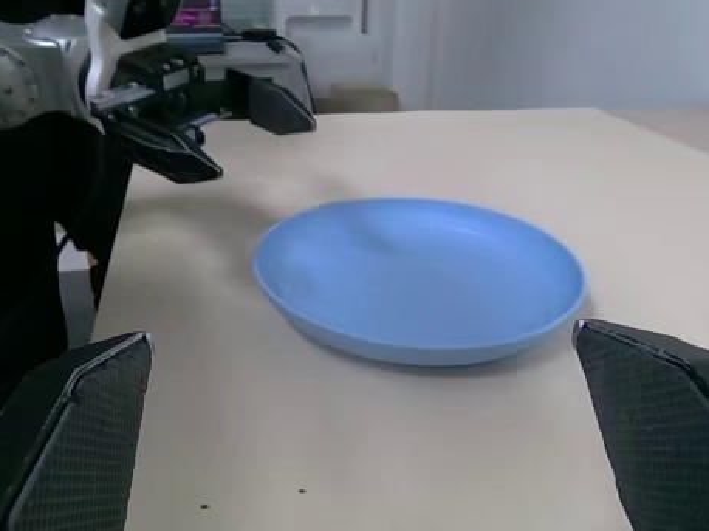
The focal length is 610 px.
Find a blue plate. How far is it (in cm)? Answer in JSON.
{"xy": [400, 280], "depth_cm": 36.9}
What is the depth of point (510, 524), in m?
0.22
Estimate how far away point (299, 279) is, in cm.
36.6
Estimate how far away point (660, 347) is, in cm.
8.1
